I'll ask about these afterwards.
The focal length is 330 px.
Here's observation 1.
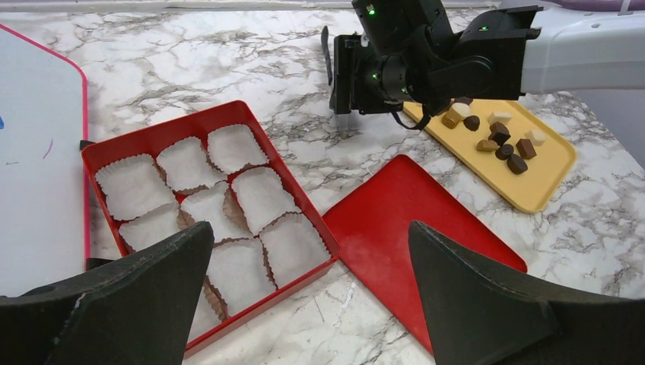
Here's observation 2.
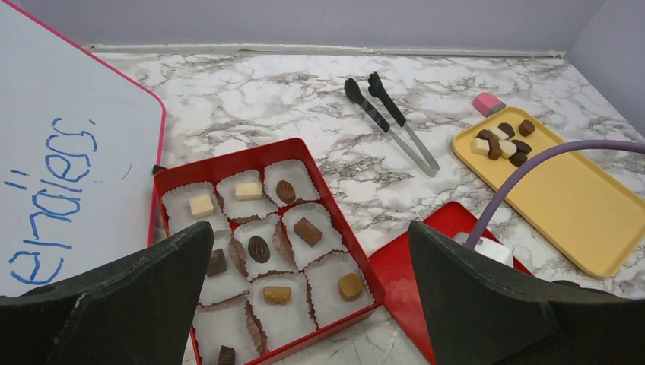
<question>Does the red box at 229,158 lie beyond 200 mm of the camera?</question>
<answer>Yes.</answer>
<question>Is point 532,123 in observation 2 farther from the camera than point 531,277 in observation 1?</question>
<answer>Yes.</answer>
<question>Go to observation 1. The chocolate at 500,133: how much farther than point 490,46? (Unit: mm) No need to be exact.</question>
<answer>290 mm.</answer>
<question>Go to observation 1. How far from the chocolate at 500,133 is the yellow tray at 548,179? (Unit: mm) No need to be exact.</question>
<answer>116 mm.</answer>
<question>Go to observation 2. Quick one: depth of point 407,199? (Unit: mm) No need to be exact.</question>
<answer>505 mm.</answer>
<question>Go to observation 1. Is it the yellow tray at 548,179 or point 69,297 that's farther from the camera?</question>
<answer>The yellow tray at 548,179.</answer>
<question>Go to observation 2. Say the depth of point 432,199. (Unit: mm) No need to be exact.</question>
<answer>512 mm.</answer>
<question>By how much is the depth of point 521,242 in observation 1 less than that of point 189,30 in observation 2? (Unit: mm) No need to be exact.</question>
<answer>139 mm.</answer>
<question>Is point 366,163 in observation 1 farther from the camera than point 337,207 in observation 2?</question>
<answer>Yes.</answer>
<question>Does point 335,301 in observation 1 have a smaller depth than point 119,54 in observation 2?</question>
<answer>Yes.</answer>
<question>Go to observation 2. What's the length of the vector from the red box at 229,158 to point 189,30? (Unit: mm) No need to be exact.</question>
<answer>358 mm.</answer>
